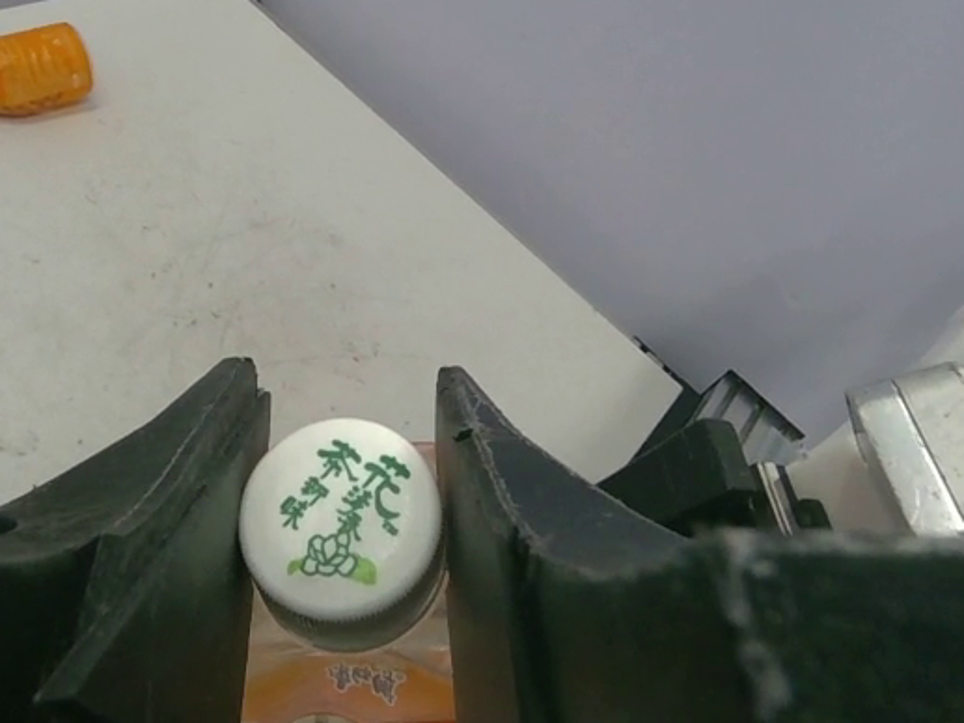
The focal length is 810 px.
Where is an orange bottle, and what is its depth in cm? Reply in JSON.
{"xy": [27, 73], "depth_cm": 65.2}
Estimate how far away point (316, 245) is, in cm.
71.6
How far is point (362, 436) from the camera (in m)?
0.115
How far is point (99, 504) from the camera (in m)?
0.082
